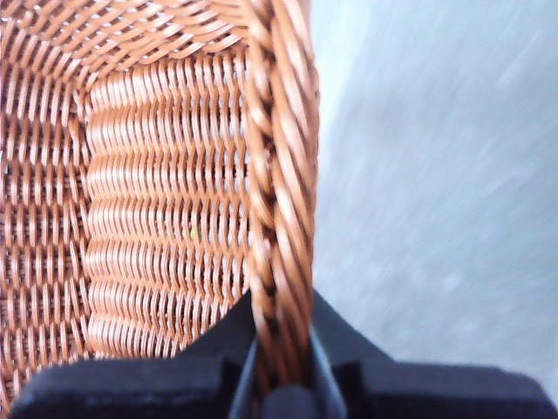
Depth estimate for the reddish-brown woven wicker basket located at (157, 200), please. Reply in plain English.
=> Looks like 201mm.
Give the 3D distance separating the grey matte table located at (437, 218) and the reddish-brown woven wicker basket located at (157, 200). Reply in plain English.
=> Roughly 230mm.
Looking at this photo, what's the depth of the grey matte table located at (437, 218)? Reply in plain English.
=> The camera is 328mm from the grey matte table located at (437, 218).
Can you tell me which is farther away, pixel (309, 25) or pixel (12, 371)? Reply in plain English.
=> It's pixel (12, 371).
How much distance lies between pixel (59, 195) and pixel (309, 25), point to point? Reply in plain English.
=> 196mm
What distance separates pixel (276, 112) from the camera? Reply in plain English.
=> Roughly 89mm.
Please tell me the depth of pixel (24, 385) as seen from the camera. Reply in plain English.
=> Pixel (24, 385) sits about 210mm away.
